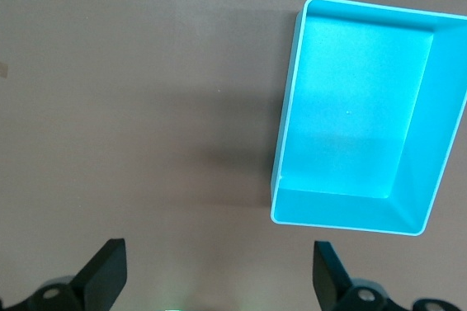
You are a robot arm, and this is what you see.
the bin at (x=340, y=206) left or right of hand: right
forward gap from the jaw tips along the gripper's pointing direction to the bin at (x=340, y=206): 36.3 cm
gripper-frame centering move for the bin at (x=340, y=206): 17.7 cm to the right; 10.7 cm down
